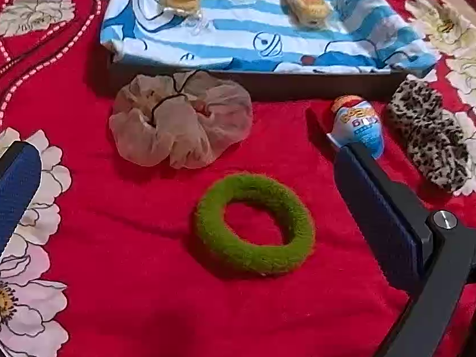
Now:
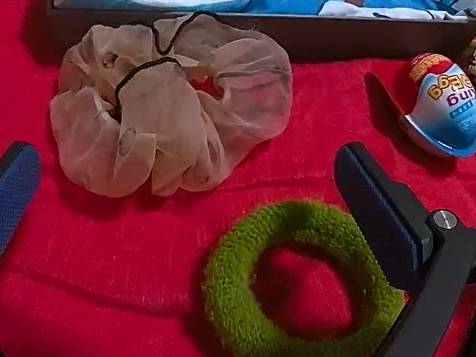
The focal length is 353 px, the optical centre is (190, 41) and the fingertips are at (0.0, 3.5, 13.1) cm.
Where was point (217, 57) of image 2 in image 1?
[207, 95]
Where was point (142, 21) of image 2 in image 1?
[166, 73]
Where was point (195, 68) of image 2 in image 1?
[195, 100]
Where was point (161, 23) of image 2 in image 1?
[177, 75]
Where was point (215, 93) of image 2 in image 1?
[206, 114]
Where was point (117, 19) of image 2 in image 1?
[150, 71]
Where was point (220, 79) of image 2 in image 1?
[209, 107]
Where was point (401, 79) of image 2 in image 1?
[327, 112]
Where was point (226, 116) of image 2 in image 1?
[212, 127]
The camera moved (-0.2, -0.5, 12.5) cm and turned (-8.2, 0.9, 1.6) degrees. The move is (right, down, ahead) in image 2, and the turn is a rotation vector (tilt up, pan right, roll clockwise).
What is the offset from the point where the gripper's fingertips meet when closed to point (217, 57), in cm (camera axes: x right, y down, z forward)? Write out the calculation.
Match in image 1: (207, 95)
Lens distortion: small
With the camera's turn undone = (207, 95) rotated by (8.2, -0.9, -1.6) degrees = (202, 44)
Shift in x = 202 - 217 = -15 px
Pixels from centre = 202 - 190 = 12 px
Depth = (focal length · move right - pixels from centre · move ahead) / shift = (353 · (-0.2) - 12 · 12.5) / (-15) = (-70.6 - 150) / (-15) = -220.6 / (-15) = 14.7 cm
Right of the camera = (x - centre x) · depth / focal length = (217 - 190) · 14.7 / 353 = 1.1 cm
Down from the camera = (y - centre y) · depth / focal length = (57 - 41) · 14.7 / 353 = 0.7 cm
From the fingertips = (right, down, depth) - fingertips = (1.1, 0.7, 14.7) - (0.0, 3.5, 13.1) = (1.1, -2.8, 1.6) cm
Would the fingertips close on that exact spot? no
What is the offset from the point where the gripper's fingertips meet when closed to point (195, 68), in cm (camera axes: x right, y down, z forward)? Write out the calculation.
Match in image 1: (195, 100)
Lens distortion: small
With the camera's turn undone = (195, 100) rotated by (8.2, -0.9, -1.6) degrees = (190, 49)
Shift in y = 49 - 68 = -19 px
Pixels from centre = 49 - 41 = 8 px
Depth = (focal length · move down - pixels from centre · move ahead) / shift = (353 · (-0.5) - 8 · 12.5) / (-19) = (-176.5 - 100) / (-19) = -276.5 / (-19) = 14.6 cm
Right of the camera = (x - centre x) · depth / focal length = (195 - 190) · 14.6 / 353 = 0.2 cm
Down from the camera = (y - centre y) · depth / focal length = (68 - 41) · 14.6 / 353 = 1.1 cm
From the fingertips = (right, down, depth) - fingertips = (0.2, 1.1, 14.6) - (0.0, 3.5, 13.1) = (0.2, -2.4, 1.5) cm
Would the fingertips close on that exact spot? no
